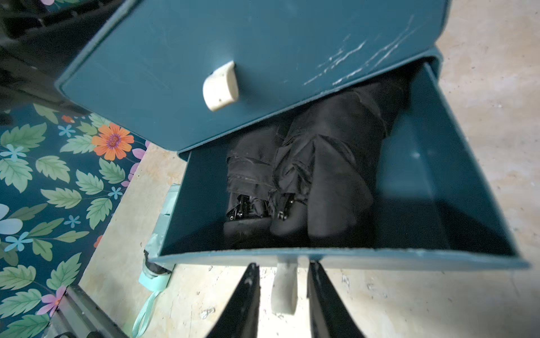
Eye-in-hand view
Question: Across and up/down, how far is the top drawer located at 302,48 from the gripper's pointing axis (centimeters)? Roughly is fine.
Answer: 1 cm right and 9 cm up

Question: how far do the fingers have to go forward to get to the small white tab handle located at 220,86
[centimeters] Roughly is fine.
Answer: 2 cm

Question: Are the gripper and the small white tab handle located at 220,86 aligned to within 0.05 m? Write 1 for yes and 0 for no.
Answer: 0

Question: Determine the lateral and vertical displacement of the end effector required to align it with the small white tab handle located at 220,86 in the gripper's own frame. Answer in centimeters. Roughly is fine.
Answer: 2 cm left and 8 cm up

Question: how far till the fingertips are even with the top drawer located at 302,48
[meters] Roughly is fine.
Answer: 0.03 m

